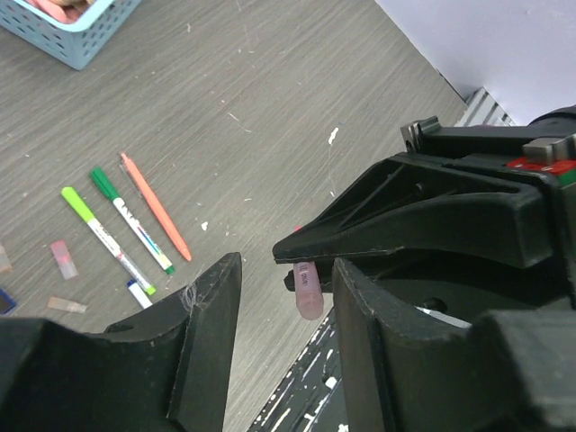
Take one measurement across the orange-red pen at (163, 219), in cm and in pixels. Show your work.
True size ≈ 14.4 cm
Edge pixels: (121, 153), (190, 260)
Size in pixels = √((190 − 121)² + (260 − 153)²) = 127 px
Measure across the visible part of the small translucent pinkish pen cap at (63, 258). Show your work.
True size ≈ 4.0 cm
Edge pixels: (56, 241), (71, 277)
Size in pixels = √((71 − 56)² + (277 − 241)²) = 39 px
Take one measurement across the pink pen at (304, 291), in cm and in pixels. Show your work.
True size ≈ 1.1 cm
Edge pixels: (295, 292), (320, 290)
Size in pixels = √((320 − 295)² + (292 − 290)²) = 25 px
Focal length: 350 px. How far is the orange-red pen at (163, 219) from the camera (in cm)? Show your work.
Depth = focal length × true size ÷ size in pixels = 350 × 14.4 ÷ 127 = 39.7 cm
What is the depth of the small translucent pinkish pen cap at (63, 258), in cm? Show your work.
Depth = focal length × true size ÷ size in pixels = 350 × 4.0 ÷ 39 = 35.9 cm
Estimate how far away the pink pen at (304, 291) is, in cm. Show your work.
Depth = focal length × true size ÷ size in pixels = 350 × 1.1 ÷ 25 = 15.4 cm
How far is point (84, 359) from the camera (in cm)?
4.3
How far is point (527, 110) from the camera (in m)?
0.67
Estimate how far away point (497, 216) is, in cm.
10.2
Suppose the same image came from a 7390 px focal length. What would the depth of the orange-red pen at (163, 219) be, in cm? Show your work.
Depth = focal length × true size ÷ size in pixels = 7390 × 14.4 ÷ 127 = 837.9 cm
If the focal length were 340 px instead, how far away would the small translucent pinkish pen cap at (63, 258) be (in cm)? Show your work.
Depth = focal length × true size ÷ size in pixels = 340 × 4.0 ÷ 39 = 34.9 cm
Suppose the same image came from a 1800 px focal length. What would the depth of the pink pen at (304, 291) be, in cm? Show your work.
Depth = focal length × true size ÷ size in pixels = 1800 × 1.1 ÷ 25 = 79.2 cm
